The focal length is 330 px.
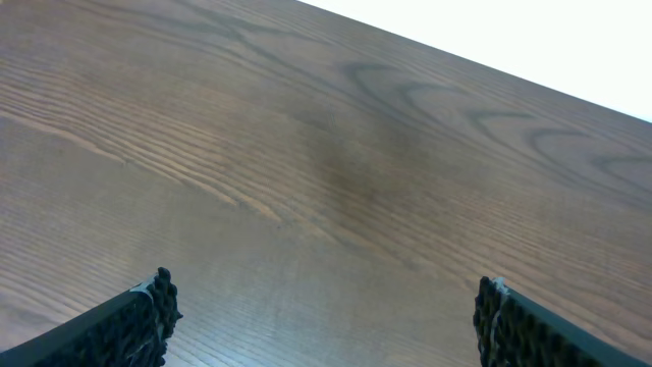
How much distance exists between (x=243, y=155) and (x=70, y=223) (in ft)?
0.726

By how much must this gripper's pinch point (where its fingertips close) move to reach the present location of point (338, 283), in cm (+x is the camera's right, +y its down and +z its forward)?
(1.3, 8.6, 30.2)

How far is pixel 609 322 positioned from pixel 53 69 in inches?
32.04

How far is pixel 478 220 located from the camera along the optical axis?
43.9cm

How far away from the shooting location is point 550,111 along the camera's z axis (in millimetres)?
510

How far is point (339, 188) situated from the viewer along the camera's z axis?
0.439 meters

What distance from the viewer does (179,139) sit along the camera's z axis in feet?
1.456

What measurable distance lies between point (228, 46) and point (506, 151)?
0.443 metres

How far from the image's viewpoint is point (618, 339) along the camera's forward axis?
1.317ft

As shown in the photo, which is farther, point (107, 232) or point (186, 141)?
point (186, 141)

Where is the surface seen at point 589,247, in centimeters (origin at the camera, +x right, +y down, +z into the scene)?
(34.9, 8.5, 43.9)

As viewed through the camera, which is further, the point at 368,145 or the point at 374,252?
the point at 368,145

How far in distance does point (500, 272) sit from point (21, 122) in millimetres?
654

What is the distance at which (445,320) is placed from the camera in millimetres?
393

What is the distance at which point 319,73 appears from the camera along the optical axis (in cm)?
49.9

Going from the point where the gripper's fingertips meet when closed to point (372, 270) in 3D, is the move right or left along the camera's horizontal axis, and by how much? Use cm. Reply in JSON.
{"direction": "right", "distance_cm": 5.4}

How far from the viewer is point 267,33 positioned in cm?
51.7

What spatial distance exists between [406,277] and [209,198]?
0.873 ft

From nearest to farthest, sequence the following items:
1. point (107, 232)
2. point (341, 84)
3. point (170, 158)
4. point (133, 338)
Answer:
point (133, 338), point (107, 232), point (170, 158), point (341, 84)

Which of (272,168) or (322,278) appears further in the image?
(272,168)

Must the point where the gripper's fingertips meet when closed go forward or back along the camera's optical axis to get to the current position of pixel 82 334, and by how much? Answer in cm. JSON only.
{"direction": "back", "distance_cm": 3.0}

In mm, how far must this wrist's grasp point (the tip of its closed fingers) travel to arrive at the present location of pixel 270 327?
315

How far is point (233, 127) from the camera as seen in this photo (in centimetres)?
45.6

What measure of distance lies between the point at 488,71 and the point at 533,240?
0.885ft

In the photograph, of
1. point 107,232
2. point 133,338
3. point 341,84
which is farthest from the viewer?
point 341,84

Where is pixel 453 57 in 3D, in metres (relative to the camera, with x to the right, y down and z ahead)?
(0.201, -0.203, 0.530)

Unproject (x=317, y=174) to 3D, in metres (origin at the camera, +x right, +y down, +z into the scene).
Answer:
(-0.015, -0.012, 0.443)
